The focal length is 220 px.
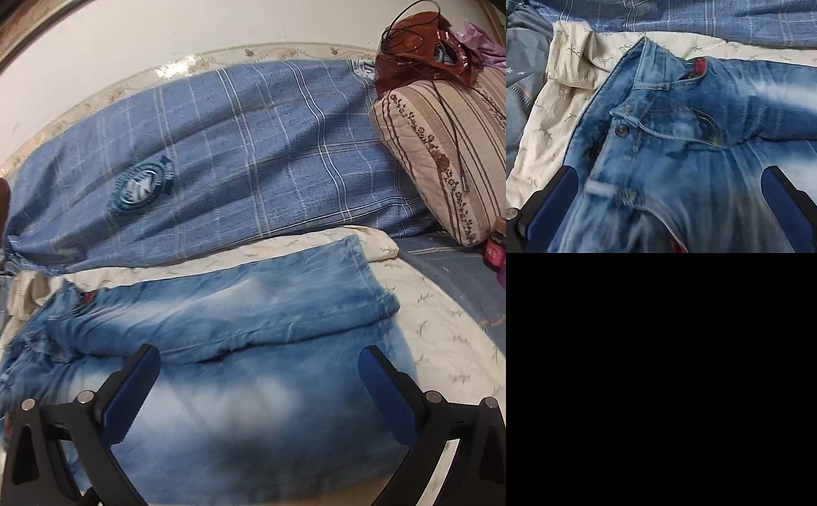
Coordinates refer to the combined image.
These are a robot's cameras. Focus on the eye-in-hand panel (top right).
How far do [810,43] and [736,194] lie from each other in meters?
0.352

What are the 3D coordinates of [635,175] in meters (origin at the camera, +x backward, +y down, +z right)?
(-0.208, 0.048, -0.025)

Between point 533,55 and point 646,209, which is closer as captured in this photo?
point 646,209

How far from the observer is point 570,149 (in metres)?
0.221

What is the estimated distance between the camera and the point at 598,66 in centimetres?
33.5

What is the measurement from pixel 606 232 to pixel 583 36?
0.276 meters

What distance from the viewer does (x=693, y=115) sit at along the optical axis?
0.231 metres

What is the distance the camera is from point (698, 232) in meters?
0.161

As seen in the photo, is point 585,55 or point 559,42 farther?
point 585,55

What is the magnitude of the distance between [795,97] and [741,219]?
197 millimetres

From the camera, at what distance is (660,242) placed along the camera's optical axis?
0.530ft

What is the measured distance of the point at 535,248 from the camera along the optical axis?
0.208ft

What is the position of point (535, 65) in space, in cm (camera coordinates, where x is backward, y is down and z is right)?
(-33.2, -10.4, -22.9)

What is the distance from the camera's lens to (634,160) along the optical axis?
0.223 m

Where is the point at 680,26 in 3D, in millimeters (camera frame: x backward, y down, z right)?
(-376, -189, 36)

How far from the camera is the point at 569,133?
289 millimetres

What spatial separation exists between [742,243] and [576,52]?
0.320m

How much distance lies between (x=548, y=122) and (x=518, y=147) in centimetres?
5.6

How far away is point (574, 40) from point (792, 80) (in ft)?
1.161

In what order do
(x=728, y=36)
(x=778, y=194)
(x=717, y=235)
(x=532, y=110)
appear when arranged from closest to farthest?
(x=778, y=194), (x=717, y=235), (x=532, y=110), (x=728, y=36)

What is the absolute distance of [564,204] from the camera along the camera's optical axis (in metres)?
0.093

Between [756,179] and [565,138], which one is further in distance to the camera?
[565,138]

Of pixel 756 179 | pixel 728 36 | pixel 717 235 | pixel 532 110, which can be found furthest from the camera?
pixel 728 36
